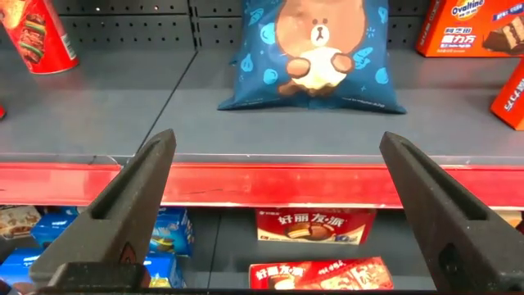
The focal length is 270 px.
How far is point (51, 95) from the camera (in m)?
0.351
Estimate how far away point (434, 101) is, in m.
0.331
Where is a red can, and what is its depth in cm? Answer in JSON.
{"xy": [37, 34], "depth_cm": 36.3}
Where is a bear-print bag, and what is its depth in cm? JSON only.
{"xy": [312, 56], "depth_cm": 28.6}
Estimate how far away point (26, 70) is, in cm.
41.4
